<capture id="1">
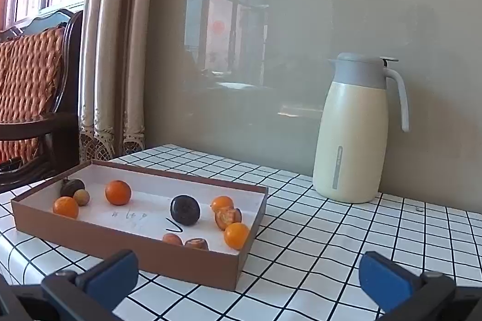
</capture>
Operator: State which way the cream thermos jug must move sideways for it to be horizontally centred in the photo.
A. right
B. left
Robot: B.
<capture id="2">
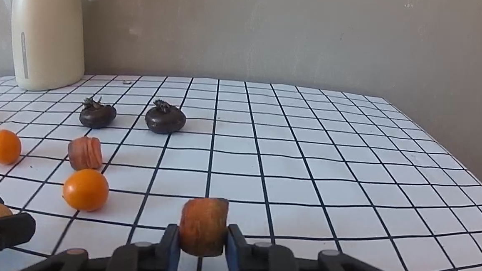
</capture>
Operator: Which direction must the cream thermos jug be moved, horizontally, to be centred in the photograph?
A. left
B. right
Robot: B.
